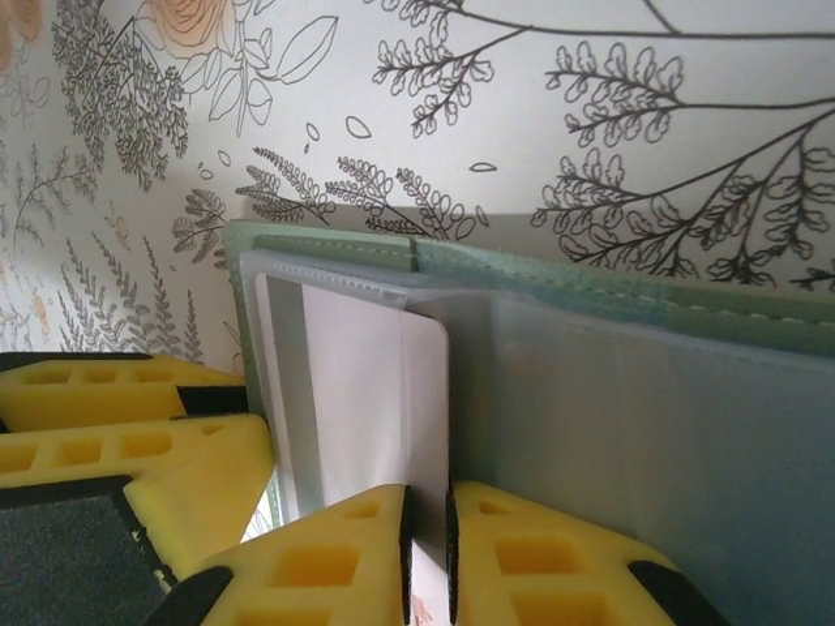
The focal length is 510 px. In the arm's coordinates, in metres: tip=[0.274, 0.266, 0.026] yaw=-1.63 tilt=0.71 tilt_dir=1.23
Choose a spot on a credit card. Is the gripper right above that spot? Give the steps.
Credit card: pixel (365, 391)
Going straight down, the gripper lands at: (427, 506)
Error right in the picture ≈ -0.016 m
Error up in the picture ≈ 0.018 m
Picture right, in the arm's axes = (cos(yaw), sin(yaw)) = (cos(-1.63), sin(-1.63)) = (-0.059, -0.998)
Picture up, in the arm's axes = (-sin(yaw), cos(yaw)) = (0.998, -0.059)
Move = error right * picture right + error up * picture up = -0.016 * (-0.059, -0.998) + 0.018 * (0.998, -0.059) = (0.019, 0.015) m
New position = tip + move = (0.274, 0.266) + (0.019, 0.015) = (0.293, 0.281) m
Length of the move = sqrt(0.019^2 + 0.015^2) = 0.024 m
Lined up (within 0.02 m)? 0.024 >= 0.02, so no
